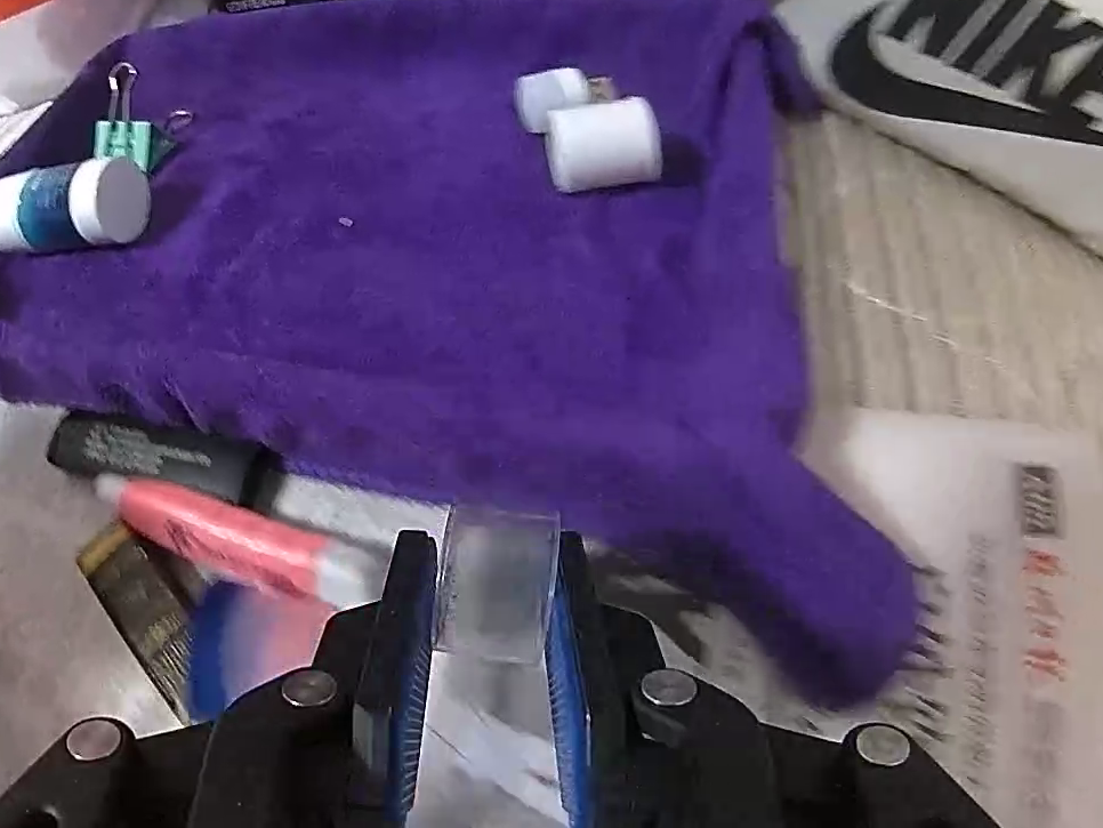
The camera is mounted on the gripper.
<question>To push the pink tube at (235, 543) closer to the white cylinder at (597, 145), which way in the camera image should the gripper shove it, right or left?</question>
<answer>right</answer>
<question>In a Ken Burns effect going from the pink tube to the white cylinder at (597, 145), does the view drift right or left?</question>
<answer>right</answer>
